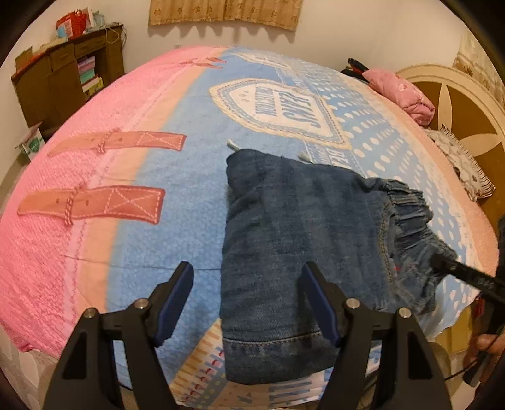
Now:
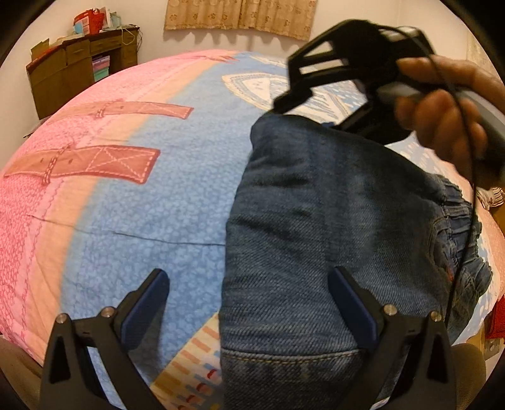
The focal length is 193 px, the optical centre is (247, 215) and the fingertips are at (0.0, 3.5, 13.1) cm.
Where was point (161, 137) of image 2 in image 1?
[163, 174]
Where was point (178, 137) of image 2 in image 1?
[177, 174]
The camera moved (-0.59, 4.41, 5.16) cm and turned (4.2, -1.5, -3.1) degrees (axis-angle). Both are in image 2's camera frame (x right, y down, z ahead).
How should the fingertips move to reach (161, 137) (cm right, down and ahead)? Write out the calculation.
In image 1: (163, 174)
Lens distortion: too large to triangulate
Depth by eye ≈ 18.2 cm
Right of the camera ≈ -9.3 cm
Down from the camera ≈ -8.5 cm
From the fingertips = (right, down, depth) - fingertips = (-9.3, -8.5, 18.2) - (0.0, 3.5, 13.1) = (-9.3, -12.0, 5.1) cm
Is that point where the fingertips would close? no
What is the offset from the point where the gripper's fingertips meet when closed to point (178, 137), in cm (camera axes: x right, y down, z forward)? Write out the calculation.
In image 1: (177, 174)
Lens distortion: too large to triangulate
Depth by eye ≈ 18.8 cm
Right of the camera ≈ -7.5 cm
Down from the camera ≈ -8.5 cm
From the fingertips = (right, down, depth) - fingertips = (-7.5, -8.5, 18.8) - (0.0, 3.5, 13.1) = (-7.5, -12.0, 5.7) cm
Is that point where the fingertips would close? no
